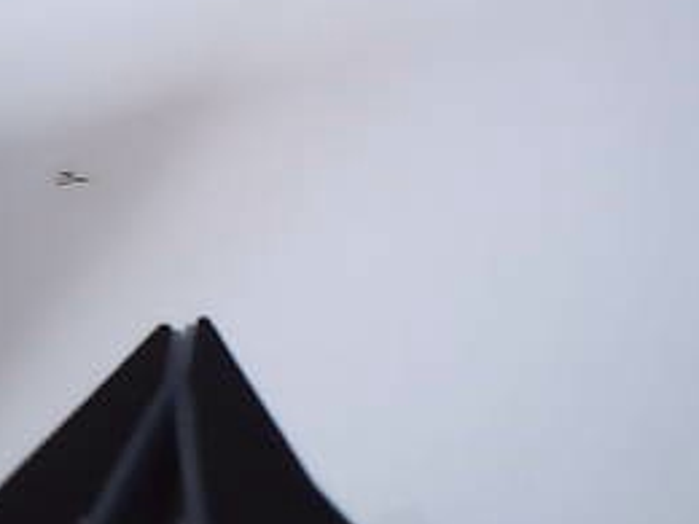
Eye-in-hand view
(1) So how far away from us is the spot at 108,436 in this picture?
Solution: 0.094 m
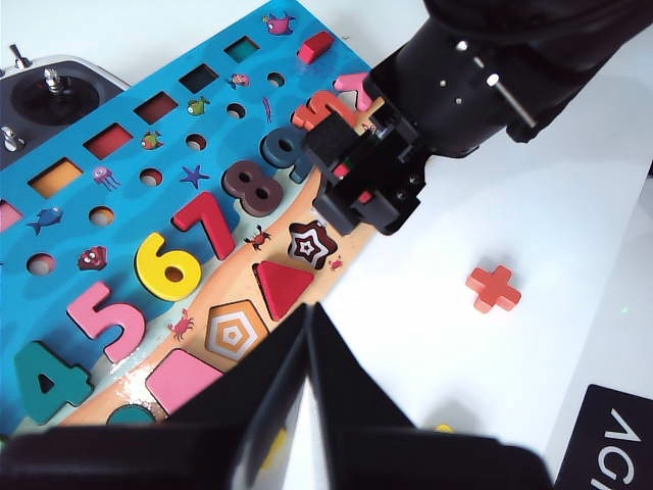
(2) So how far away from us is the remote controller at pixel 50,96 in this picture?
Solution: 0.315 m
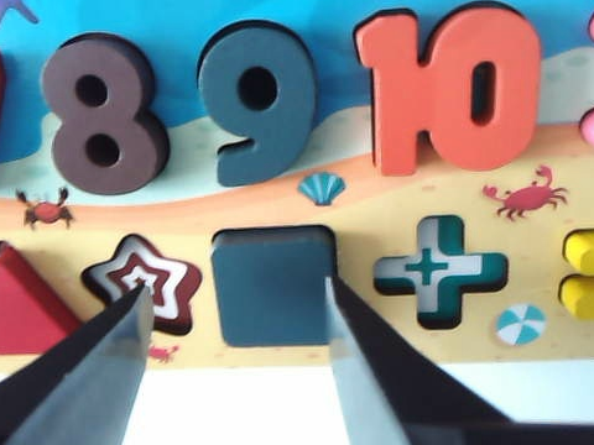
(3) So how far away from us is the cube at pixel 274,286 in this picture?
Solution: 0.161 m
